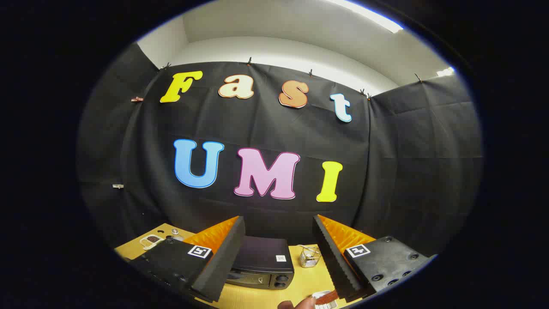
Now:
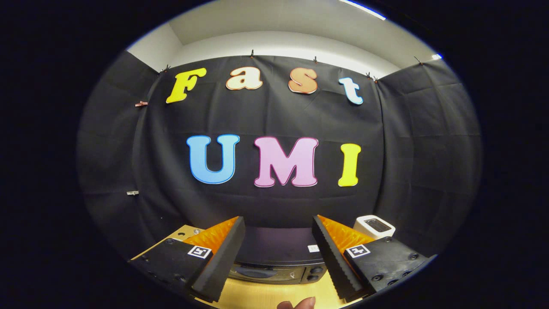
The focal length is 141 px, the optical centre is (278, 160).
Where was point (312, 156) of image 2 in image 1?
[293, 171]
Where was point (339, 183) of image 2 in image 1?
[318, 199]
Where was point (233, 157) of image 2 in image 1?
[215, 164]
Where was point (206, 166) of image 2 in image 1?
[190, 170]
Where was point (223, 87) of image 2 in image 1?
[215, 93]
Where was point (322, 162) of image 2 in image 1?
[302, 177]
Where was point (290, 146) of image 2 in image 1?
[271, 160]
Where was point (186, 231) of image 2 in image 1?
[165, 230]
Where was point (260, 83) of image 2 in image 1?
[251, 93]
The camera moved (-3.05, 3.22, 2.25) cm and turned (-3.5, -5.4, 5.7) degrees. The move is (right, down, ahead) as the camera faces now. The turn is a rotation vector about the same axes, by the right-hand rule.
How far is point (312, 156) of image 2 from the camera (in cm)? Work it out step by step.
Same point in image 1: (293, 171)
Lens distortion: small
Corrected for the turn = (293, 171) rotated by (3.5, 5.4, -5.7) degrees = (307, 160)
Parallax in x = 307 − 312 = -5 px, too small to triangulate
Estimated depth ≈ 77.1 cm
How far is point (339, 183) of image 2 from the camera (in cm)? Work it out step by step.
Same point in image 1: (318, 199)
Lens distortion: too large to triangulate
Estimated depth ≈ 78.1 cm
